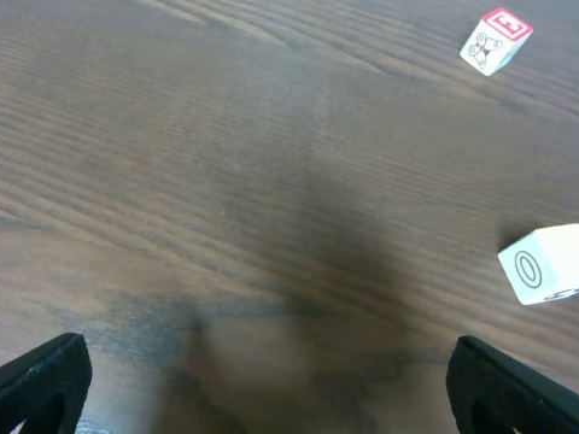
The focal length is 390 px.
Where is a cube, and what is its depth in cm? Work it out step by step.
Position in the image: (502, 30)
Edges: (475, 28), (514, 54)
Size in the image = sqrt((514 - 475)^2 + (54 - 28)^2) = 47 px
Actual size ≈ 3.4 cm
Distance = focal length * actual size / size in the image = 390 * 3.4 / 47 = 28.2 cm
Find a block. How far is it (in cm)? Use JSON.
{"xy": [554, 263], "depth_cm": 18.4}
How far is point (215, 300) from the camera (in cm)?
18.5
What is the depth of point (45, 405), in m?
0.079
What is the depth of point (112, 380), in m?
0.164
